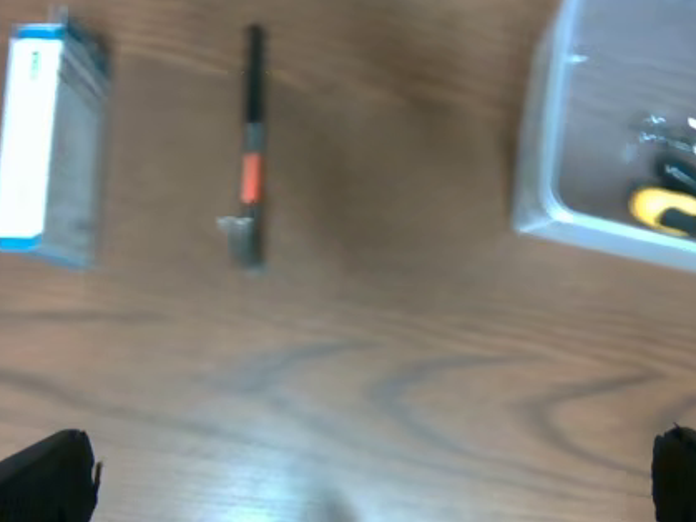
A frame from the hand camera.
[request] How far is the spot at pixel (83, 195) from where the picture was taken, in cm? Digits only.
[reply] 37
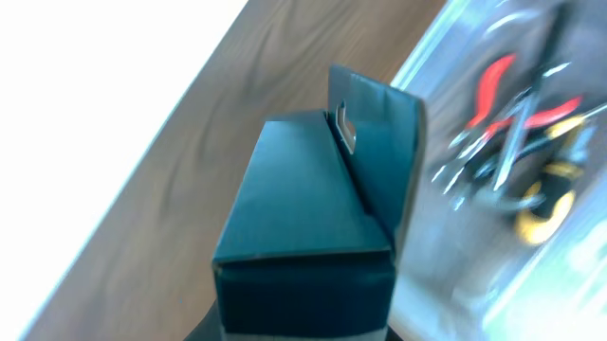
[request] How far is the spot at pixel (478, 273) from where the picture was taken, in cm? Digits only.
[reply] 29
